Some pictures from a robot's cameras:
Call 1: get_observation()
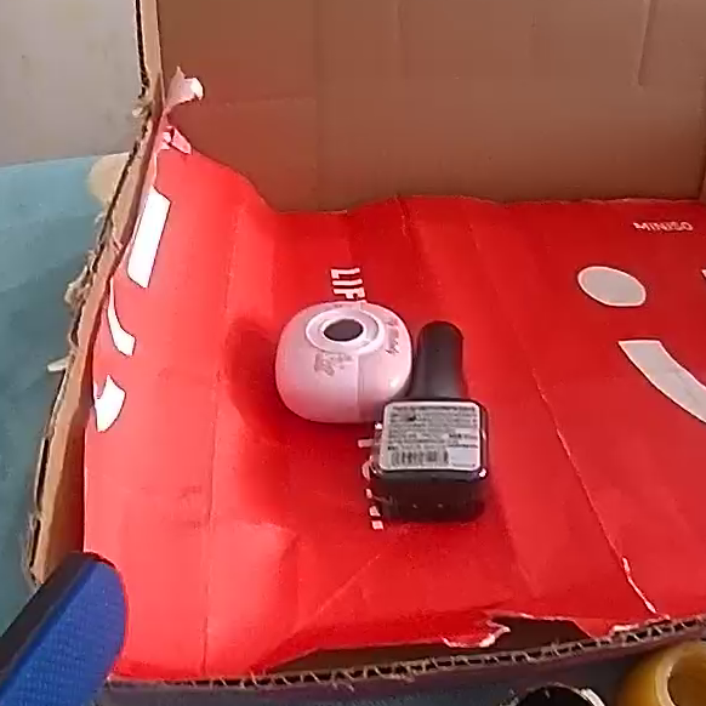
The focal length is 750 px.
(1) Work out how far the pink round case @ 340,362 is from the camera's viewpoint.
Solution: It's about 9.5 inches away.
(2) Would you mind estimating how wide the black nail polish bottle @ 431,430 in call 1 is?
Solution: Looks like 1.3 inches.
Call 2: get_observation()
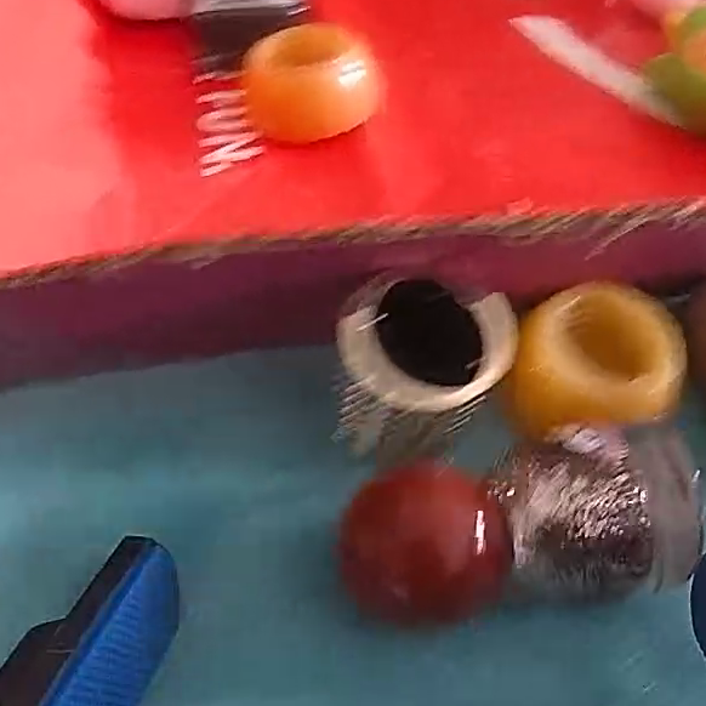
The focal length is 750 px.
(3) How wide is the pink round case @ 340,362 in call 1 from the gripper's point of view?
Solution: 1.8 inches wide.
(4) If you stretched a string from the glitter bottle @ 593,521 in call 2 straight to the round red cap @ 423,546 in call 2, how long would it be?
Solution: It comes to 1.0 inches.
